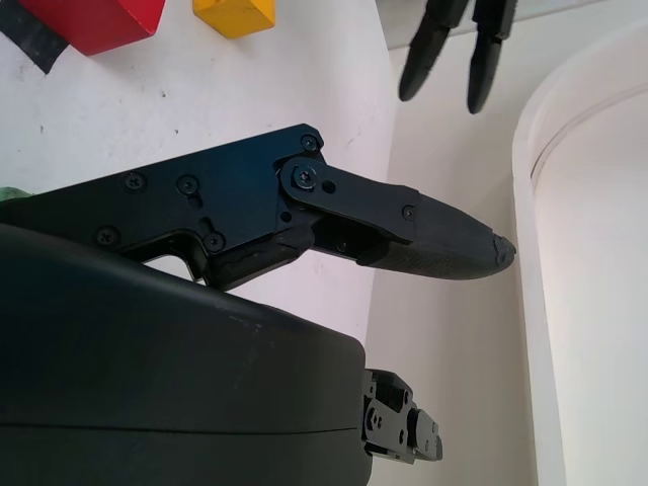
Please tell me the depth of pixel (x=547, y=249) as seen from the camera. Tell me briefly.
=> 34.2 inches or so.
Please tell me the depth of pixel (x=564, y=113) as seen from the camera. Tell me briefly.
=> 38.6 inches or so.
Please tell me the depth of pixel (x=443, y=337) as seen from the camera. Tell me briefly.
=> 32.6 inches or so.
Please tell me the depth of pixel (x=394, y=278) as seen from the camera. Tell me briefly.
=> 36.2 inches or so.
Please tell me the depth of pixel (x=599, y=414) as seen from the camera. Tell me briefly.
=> 27.5 inches or so.
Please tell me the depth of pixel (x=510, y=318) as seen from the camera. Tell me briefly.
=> 31.5 inches or so.
